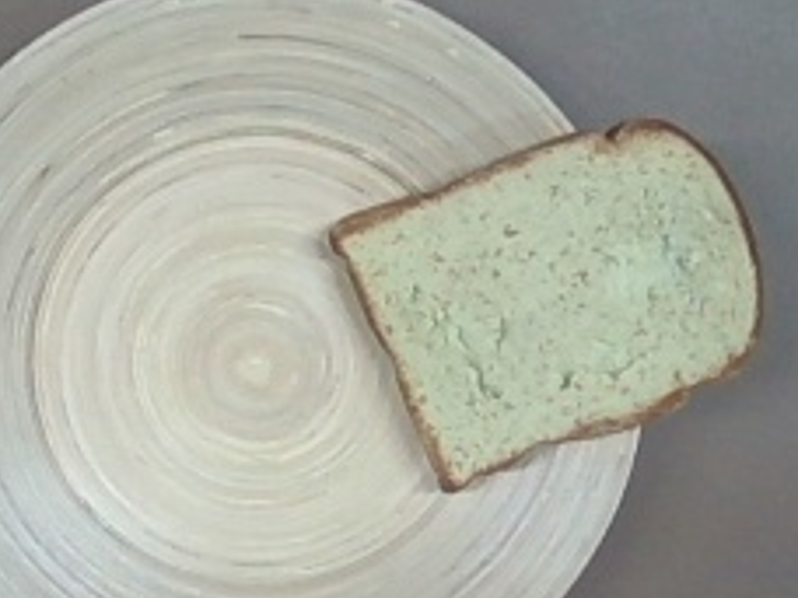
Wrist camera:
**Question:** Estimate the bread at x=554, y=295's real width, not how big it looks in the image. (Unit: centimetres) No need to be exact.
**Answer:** 14 centimetres

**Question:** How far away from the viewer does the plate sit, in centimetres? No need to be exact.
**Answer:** 56 centimetres

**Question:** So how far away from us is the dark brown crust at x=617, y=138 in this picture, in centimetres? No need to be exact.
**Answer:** 49 centimetres

